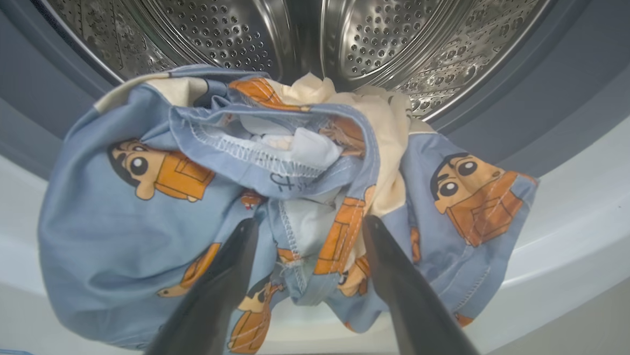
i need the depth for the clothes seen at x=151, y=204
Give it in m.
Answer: Roughly 0.12 m
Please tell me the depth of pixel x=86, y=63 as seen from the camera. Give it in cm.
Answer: Roughly 15 cm
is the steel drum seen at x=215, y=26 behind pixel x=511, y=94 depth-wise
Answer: Yes
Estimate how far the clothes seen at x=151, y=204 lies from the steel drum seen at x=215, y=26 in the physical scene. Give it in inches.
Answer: Roughly 14 in
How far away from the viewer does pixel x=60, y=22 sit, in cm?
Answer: Roughly 14 cm
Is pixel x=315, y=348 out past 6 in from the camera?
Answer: Yes
